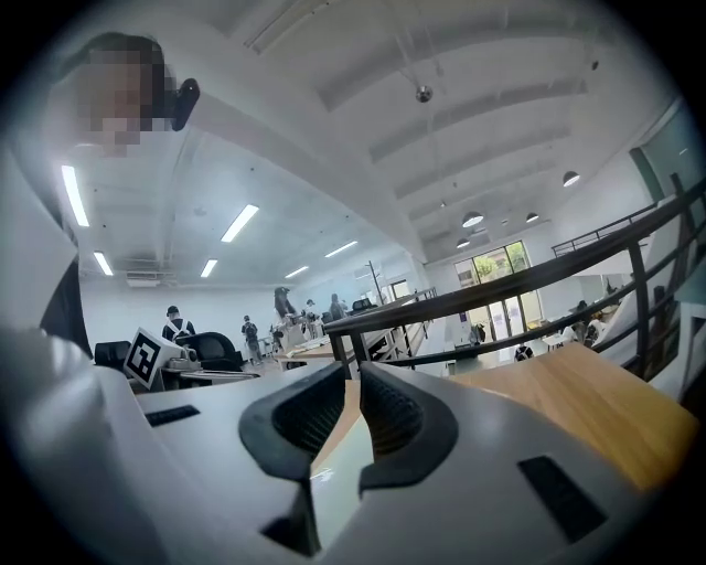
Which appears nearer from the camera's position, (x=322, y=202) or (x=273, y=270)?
(x=322, y=202)

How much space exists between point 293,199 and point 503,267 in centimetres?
833.1

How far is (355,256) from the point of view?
257.05 inches

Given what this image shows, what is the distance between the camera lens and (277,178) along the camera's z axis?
2785 millimetres

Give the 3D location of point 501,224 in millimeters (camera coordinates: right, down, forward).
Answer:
(5933, -2217, 5075)

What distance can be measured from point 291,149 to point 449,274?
783.1cm

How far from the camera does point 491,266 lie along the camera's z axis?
19.784 feet

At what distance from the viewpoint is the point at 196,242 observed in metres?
3.619

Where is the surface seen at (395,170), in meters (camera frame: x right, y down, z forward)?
(1.025, -2.533, 3.360)

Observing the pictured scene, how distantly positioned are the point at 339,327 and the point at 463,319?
7.969m

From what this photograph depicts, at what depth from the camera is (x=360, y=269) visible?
6.496 metres

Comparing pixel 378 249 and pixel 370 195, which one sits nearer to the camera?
pixel 370 195

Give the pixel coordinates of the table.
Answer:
(574, 398)

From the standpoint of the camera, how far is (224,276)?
5.494m

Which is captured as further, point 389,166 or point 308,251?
point 308,251

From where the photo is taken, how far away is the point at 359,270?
651.4cm

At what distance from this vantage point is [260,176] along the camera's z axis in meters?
2.582

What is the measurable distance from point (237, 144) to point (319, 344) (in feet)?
6.251
